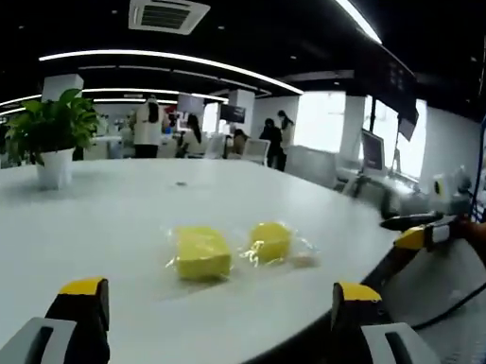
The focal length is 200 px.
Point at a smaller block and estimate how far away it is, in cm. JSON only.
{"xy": [270, 240], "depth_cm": 31.0}
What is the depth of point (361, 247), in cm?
36.7
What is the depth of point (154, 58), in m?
3.810
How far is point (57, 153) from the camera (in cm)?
45.7
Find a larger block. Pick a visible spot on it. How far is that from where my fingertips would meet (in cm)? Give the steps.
Where the fingertips would meet: at (217, 267), depth ≈ 12.4 cm
Larger block: at (202, 252), depth ≈ 25.3 cm
Forward = object depth - fingertip depth = 25.3 - 12.4 = 12.9 cm
Right of the fingertips ≈ -2.2 cm
Down from the fingertips ≈ 3.1 cm
Straight-line distance = √(forward² + right² + down²) = √(12.9² + (-2.2)² + 3.1²) = 13.4 cm
